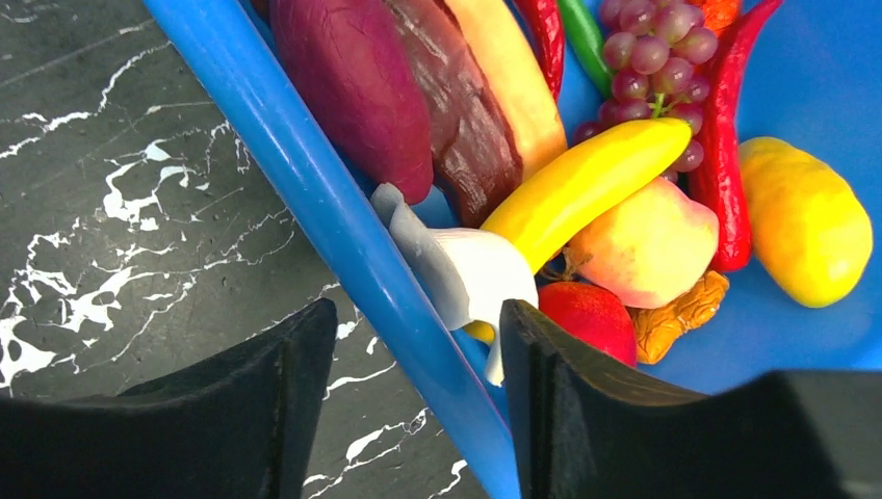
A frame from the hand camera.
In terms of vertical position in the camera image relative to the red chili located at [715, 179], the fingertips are further down.
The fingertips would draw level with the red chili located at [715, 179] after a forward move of 10.4 cm.
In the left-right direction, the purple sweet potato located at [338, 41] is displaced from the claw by 2.6 cm to the left.
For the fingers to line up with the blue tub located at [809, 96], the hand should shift 23.2 cm to the right.
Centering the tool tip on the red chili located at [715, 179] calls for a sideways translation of 16.1 cm to the right.
